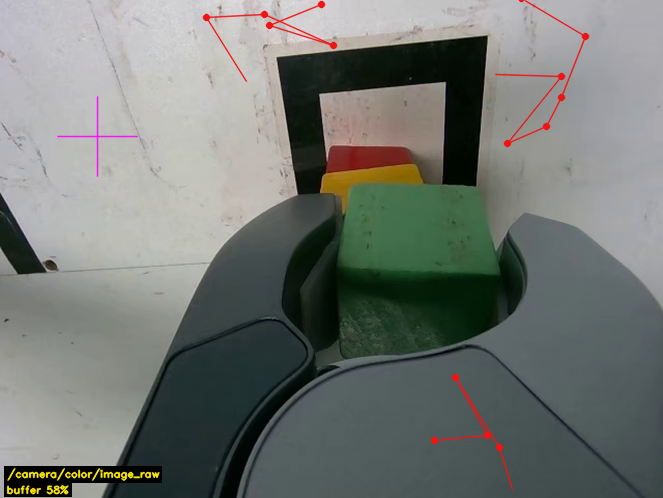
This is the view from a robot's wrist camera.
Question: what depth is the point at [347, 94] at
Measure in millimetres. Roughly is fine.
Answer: 198

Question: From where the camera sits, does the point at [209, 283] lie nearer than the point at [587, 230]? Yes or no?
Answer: Yes.

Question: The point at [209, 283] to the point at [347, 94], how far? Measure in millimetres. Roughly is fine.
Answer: 144

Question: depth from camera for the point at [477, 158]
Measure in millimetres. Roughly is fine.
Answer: 213

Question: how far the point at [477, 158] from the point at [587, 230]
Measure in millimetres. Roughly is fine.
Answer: 83

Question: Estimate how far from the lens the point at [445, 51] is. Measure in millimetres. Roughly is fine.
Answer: 187

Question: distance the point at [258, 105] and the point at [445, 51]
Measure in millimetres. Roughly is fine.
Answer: 93

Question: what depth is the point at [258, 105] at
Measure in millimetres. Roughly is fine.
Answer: 202

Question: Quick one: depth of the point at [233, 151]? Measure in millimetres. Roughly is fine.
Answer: 215

